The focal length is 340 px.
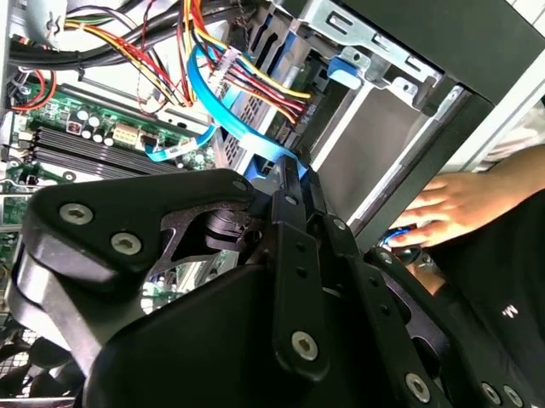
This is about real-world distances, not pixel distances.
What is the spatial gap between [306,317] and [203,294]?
2.3cm

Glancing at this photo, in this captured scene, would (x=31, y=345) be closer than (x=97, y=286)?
No

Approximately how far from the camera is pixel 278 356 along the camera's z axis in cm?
6.0

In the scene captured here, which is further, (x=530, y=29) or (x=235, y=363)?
(x=530, y=29)

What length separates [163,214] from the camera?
83 mm

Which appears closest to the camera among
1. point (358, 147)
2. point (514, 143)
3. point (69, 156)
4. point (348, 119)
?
point (348, 119)

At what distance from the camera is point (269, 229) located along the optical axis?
0.336 feet

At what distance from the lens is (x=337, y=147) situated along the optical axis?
29.7cm

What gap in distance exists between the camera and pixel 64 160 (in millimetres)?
303

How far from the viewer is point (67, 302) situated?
0.066m

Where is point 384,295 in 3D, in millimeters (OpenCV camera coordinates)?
(30, 25, 90)

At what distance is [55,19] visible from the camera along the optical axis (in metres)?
0.208

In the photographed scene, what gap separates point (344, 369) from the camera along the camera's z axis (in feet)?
0.236

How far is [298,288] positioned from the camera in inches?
3.07

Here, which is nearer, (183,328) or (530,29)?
(183,328)

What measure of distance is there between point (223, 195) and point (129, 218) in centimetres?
3.3

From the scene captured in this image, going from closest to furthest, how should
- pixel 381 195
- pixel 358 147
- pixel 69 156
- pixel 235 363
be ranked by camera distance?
pixel 235 363 → pixel 381 195 → pixel 358 147 → pixel 69 156

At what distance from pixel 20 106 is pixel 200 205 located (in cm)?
23.5

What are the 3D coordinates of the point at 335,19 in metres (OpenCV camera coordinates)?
(0.027, -0.078, 0.142)

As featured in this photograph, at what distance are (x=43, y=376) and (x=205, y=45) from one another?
0.343 metres

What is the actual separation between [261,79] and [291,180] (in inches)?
2.21

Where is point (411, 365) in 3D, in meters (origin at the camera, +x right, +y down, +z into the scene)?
(0.030, 0.035, 0.072)
